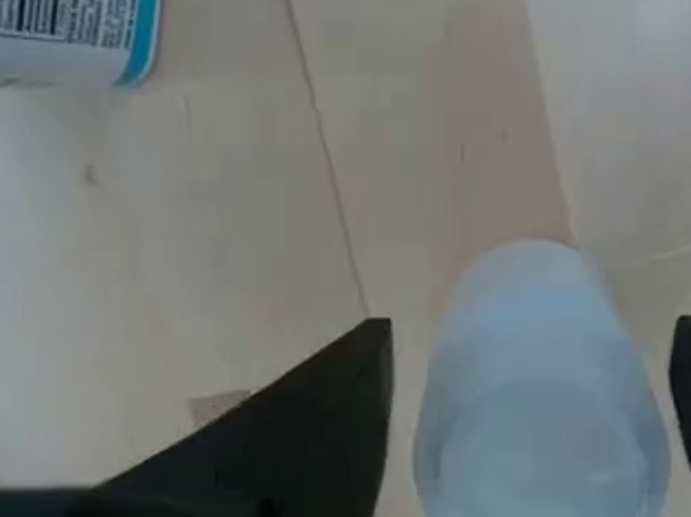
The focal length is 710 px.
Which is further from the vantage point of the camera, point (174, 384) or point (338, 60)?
point (174, 384)

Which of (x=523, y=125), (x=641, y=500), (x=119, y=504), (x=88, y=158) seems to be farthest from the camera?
(x=88, y=158)

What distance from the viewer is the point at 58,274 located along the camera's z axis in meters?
0.163

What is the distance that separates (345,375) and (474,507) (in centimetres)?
2.4

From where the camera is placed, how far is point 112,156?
154 millimetres

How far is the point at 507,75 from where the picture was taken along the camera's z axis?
131 mm

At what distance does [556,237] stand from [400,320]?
36mm

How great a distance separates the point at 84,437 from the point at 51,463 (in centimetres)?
1.1

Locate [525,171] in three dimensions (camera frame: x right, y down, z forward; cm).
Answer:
(3.5, -1.7, 13.4)

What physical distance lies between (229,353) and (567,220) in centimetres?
7.6

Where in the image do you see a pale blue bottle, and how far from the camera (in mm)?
(540,404), 84 mm

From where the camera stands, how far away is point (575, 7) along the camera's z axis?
0.125 m

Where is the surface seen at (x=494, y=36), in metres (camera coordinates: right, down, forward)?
(0.028, -0.042, 0.130)

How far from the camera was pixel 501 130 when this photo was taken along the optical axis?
0.134 metres

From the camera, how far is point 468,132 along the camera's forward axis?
0.135 meters

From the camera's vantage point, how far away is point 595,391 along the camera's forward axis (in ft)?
0.275

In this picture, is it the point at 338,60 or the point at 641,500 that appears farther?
the point at 338,60

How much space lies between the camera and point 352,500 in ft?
0.275
